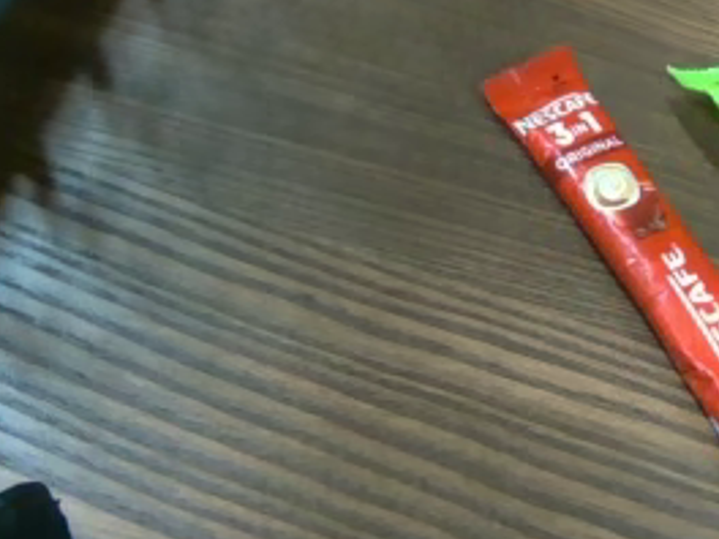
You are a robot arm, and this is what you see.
- more distant of the surface at (548, 333) / the surface at (249, 1): The surface at (249, 1)
- which nearer the surface at (494, 121) vs the surface at (238, 417): The surface at (238, 417)
- Euclidean distance the surface at (709, 377) to the surface at (431, 447): 8.0 centimeters
- estimated depth of the surface at (709, 377): 23.9 centimeters
